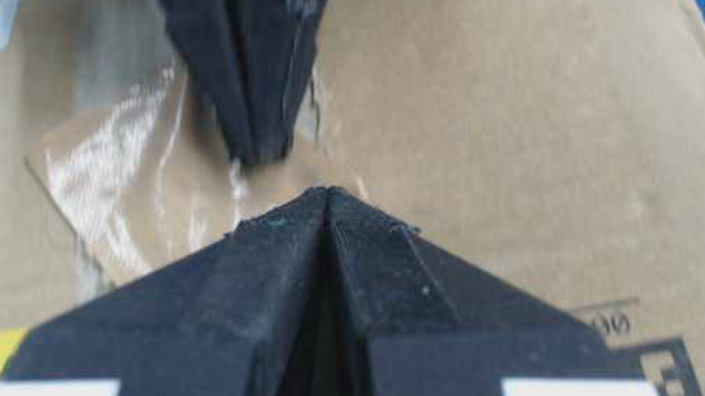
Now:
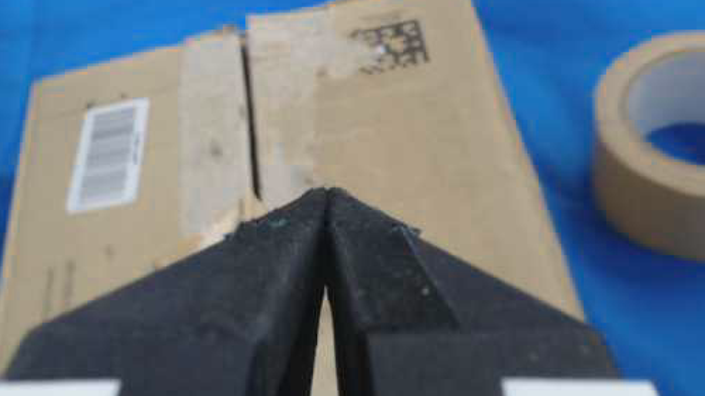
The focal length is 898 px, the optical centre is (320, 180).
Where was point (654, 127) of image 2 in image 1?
out of view
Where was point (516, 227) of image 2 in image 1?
[664, 15]
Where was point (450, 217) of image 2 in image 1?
out of view
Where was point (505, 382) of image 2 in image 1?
on the gripper
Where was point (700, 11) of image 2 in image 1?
out of view
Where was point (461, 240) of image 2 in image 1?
[552, 42]
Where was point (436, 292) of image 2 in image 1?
on the gripper
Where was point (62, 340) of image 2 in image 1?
on the gripper
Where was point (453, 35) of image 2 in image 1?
out of view
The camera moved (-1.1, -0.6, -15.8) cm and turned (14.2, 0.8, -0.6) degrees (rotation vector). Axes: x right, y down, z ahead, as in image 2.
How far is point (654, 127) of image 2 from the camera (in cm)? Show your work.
Match in image 1: out of view, so can't triangulate
Depth: about 48.0 cm
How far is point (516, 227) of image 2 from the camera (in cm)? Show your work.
Match in image 1: (664, 15)
Lens distortion: small
Without the rotation = (664, 15) rotated by (-14.2, -0.8, 0.6) degrees = (646, 243)
Disparity in x = 646 - 516 = 130 px
Pixels from centre = 646 - 320 = 326 px
Depth = (focal length * move right - pixels from centre * move ahead) / disparity = (898 * (-1.1) - 326 * (-15.8)) / 130 = (-987.8 - (-5150.8)) / 130 = 4163 / 130 = 32.0 cm
